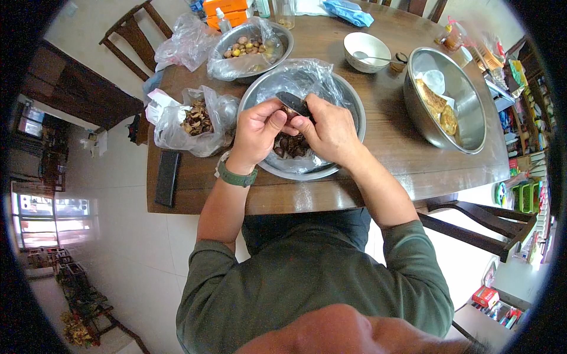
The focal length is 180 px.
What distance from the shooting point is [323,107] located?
0.24m

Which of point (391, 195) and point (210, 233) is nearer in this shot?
point (391, 195)

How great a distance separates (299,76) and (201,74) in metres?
0.36

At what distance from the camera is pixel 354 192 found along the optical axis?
1.360 feet

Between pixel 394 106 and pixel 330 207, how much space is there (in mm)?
326

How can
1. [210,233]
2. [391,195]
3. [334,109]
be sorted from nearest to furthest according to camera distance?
[334,109] → [391,195] → [210,233]

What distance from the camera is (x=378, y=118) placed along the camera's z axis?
0.41 metres

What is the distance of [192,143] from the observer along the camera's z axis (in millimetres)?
340

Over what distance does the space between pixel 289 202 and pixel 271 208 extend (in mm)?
45

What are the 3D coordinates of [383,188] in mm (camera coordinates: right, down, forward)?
(178, 25, 295)

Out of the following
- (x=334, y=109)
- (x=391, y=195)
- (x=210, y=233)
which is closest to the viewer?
(x=334, y=109)

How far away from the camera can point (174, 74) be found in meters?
0.51

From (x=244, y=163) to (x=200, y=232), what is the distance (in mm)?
215

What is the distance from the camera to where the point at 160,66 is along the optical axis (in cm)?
49.2

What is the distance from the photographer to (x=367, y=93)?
419 millimetres

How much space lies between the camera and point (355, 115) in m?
0.35

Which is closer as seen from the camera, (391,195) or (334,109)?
(334,109)

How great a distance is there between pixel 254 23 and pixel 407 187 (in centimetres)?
62.5

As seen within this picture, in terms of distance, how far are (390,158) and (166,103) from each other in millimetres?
628

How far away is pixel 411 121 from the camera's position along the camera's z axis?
39.7 centimetres

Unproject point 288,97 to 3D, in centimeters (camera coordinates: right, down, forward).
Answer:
(0.4, -10.4, 22.8)

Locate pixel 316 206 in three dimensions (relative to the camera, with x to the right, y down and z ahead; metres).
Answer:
(0.073, 0.072, 0.411)
